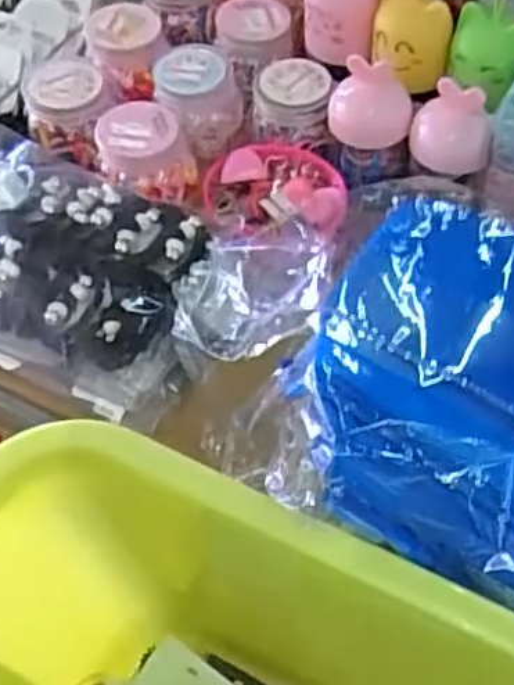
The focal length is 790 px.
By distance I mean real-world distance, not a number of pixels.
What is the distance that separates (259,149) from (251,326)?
0.581 ft

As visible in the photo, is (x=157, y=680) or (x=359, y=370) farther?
(x=157, y=680)

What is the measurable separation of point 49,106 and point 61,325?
17.3cm

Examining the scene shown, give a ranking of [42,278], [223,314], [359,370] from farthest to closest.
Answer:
[42,278] > [223,314] > [359,370]

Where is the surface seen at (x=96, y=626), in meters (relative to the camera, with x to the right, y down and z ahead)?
(-0.113, 0.202, 0.566)

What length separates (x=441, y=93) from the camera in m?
0.494

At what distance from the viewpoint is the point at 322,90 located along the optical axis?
54.6 centimetres

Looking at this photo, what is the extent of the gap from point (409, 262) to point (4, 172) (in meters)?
0.279

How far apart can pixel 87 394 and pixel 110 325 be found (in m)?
0.041

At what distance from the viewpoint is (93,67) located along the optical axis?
1.900 ft

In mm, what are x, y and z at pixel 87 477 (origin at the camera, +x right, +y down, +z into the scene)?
(-89, 74, 438)

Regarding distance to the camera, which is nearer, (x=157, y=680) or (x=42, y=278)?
(x=42, y=278)

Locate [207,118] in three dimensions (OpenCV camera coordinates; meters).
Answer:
(-0.031, -0.152, 0.574)

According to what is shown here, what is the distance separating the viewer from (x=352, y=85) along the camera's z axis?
20.34 inches

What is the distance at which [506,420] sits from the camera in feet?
1.214

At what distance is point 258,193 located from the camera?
1.784 feet

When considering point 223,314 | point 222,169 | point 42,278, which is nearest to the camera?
point 223,314

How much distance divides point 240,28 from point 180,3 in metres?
0.071

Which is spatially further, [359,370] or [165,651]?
[165,651]

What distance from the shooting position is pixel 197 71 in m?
0.561

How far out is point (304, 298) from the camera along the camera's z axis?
0.407 metres

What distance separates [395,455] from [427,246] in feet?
0.449

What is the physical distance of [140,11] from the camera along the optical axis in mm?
601
